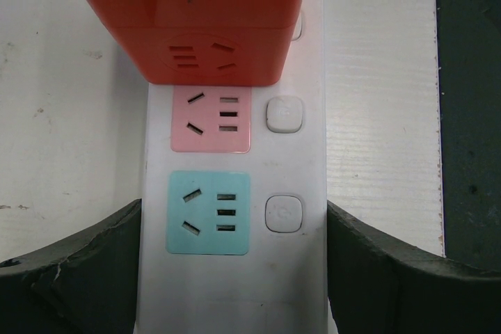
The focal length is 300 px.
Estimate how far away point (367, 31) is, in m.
0.169
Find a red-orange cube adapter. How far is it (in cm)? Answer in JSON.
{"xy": [217, 35], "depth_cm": 9.5}
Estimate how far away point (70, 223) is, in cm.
15.8
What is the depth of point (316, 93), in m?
0.129
